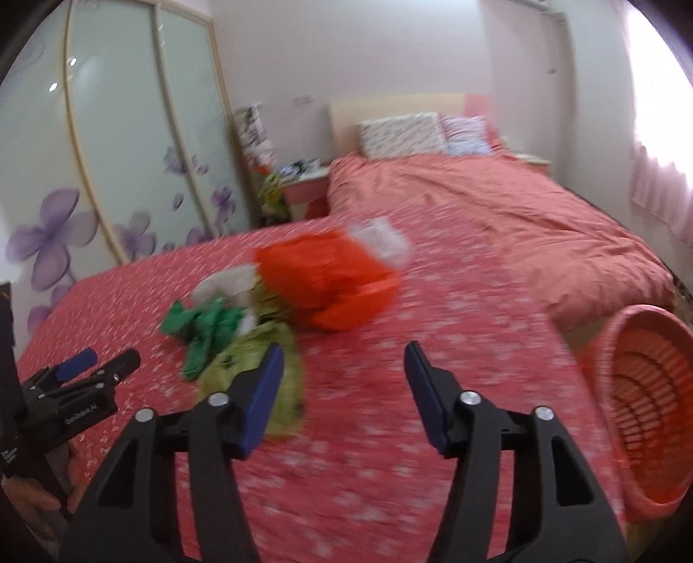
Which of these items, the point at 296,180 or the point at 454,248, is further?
the point at 296,180

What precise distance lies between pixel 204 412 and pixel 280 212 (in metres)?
2.38

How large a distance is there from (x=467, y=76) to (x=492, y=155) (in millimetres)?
823

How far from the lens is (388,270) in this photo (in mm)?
223

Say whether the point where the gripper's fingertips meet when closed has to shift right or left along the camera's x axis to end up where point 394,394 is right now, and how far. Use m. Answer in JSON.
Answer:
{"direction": "right", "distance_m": 0.036}

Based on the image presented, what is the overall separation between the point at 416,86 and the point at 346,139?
80.9 centimetres

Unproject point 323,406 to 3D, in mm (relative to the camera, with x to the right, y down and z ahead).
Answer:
(-16, 93, 188)

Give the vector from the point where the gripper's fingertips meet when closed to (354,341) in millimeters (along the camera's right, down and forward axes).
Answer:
(7, 16, 108)

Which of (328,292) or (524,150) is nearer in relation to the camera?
(328,292)

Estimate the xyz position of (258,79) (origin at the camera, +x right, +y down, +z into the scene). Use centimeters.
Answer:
(-74.9, -176.4, 172.2)

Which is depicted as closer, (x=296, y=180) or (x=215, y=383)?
(x=215, y=383)

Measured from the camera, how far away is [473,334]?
8.53 inches

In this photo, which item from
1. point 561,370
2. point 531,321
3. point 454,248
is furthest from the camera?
point 454,248

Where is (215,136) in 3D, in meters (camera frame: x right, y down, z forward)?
(-1.033, -1.169, 1.699)

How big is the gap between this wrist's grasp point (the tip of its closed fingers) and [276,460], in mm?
105

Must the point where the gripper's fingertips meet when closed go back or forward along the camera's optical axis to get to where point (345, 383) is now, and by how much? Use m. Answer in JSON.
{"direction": "forward", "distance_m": 0.073}

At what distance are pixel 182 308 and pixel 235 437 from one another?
25.9 centimetres

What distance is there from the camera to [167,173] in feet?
4.00

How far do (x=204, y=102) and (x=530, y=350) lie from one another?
231.7cm

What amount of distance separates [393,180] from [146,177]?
140.9 centimetres

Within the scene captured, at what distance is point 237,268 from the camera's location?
0.788 feet

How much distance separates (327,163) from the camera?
7.122ft

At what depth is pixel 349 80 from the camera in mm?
1760

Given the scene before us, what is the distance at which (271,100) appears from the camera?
1852 millimetres

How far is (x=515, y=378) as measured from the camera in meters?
0.17

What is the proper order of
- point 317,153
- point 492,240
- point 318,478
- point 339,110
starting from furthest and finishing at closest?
point 317,153
point 339,110
point 492,240
point 318,478

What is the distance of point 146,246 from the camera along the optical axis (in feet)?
3.47
